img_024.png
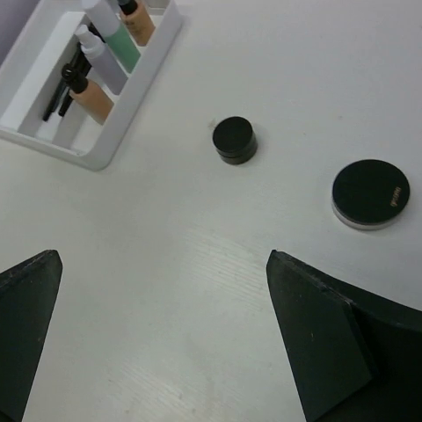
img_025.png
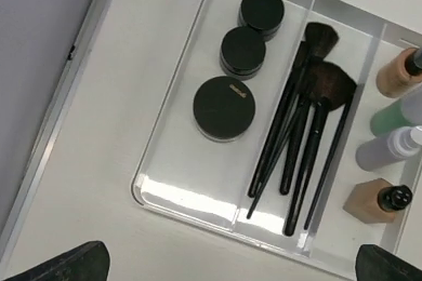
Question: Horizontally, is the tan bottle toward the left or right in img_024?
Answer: left

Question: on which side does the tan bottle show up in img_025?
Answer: right

